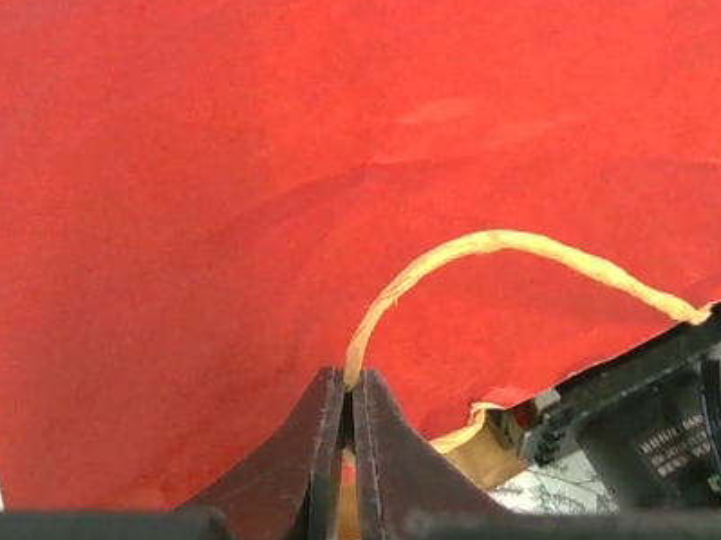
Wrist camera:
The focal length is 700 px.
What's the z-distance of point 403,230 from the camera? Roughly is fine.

It's roughly 0.20 metres from the lens.

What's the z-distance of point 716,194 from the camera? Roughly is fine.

It's roughly 0.20 metres from the lens.

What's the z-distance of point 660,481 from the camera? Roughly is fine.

It's roughly 0.24 metres from the lens.

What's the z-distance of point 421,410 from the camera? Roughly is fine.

It's roughly 0.17 metres from the lens.

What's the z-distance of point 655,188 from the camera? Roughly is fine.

It's roughly 0.20 metres from the lens.

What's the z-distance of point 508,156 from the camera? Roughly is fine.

It's roughly 0.21 metres from the lens.

